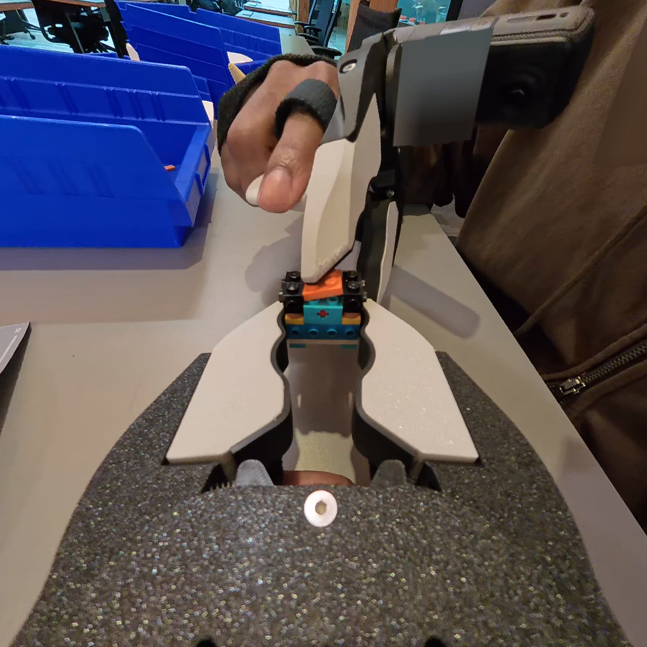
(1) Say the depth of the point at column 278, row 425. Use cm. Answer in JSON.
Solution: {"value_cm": 7.0}
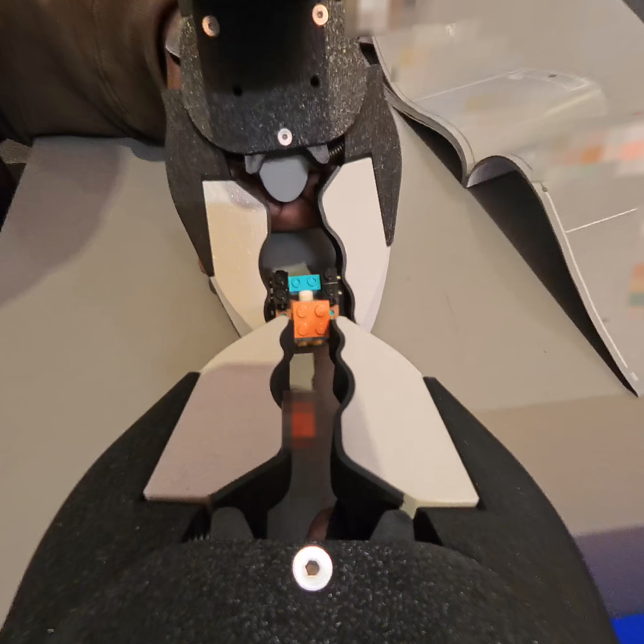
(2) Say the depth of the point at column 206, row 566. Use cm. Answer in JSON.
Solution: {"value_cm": 4.7}
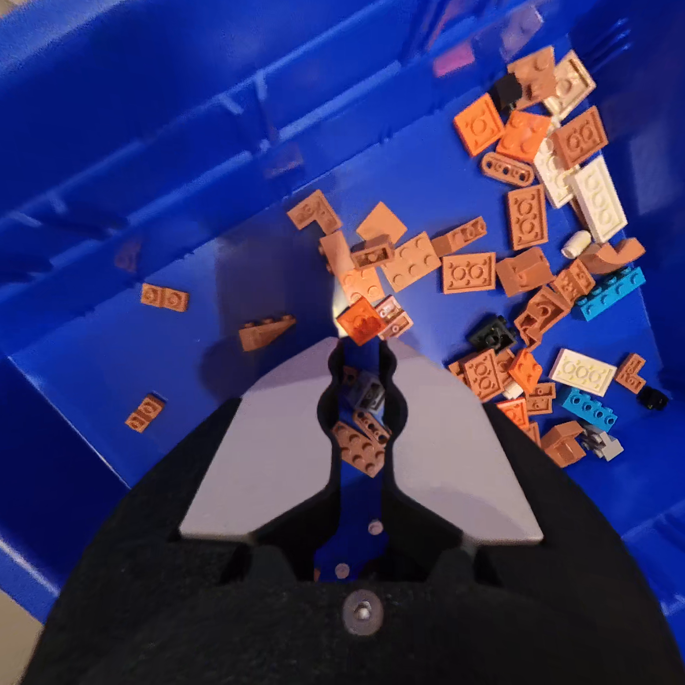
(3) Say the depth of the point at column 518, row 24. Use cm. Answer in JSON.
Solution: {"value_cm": 11.5}
